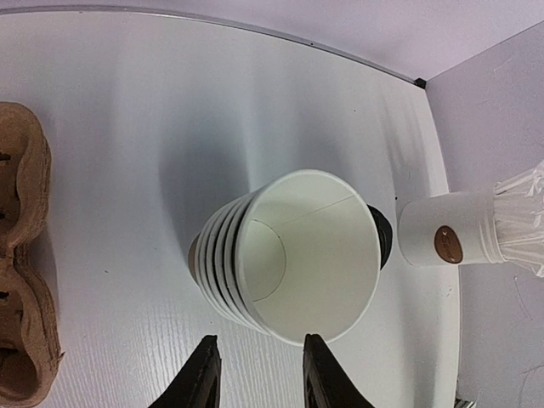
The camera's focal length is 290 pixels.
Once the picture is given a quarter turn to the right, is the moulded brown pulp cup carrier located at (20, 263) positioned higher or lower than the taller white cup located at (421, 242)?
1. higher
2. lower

1

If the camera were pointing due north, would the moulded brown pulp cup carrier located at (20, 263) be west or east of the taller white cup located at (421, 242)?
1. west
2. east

1

